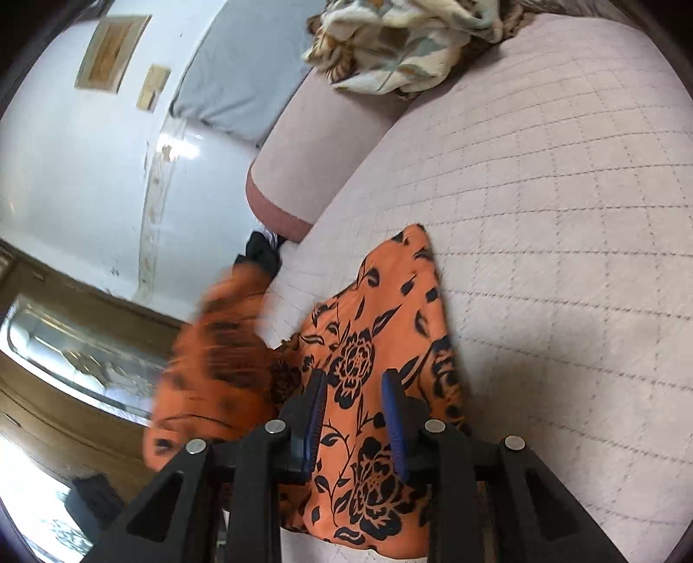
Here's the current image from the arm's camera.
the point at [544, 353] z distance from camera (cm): 11
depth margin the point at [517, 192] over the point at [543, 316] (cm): 4
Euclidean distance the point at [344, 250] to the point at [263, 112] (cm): 47
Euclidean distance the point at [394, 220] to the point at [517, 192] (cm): 16
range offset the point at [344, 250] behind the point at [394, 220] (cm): 9
